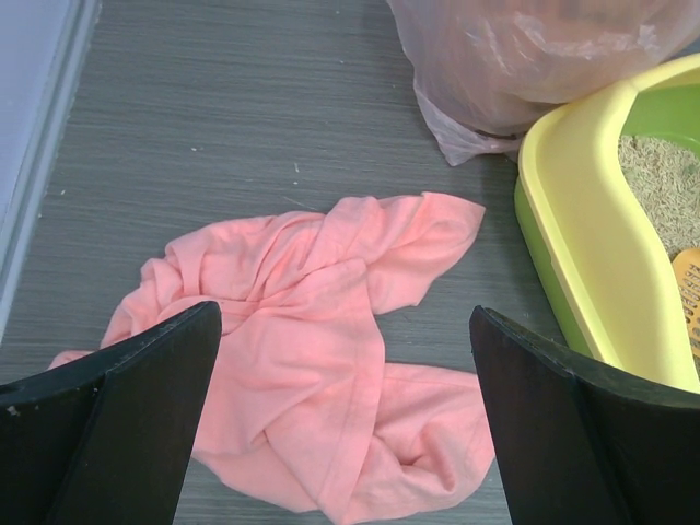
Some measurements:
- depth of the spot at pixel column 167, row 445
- 10.6 centimeters
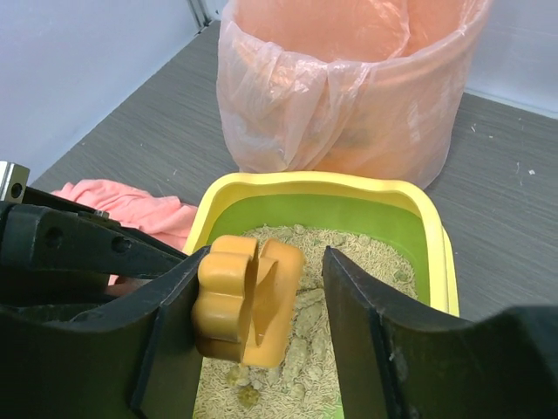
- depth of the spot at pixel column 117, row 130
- 66.8 centimeters
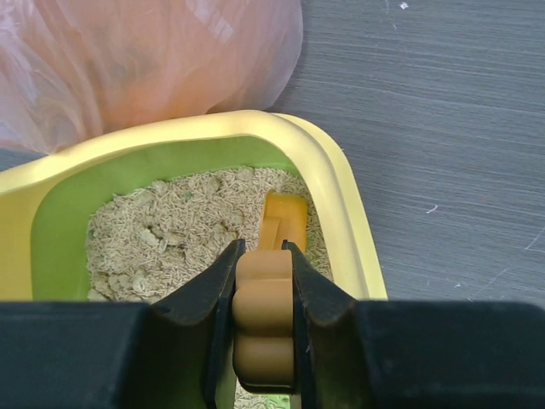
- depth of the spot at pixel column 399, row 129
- 32.6 centimeters
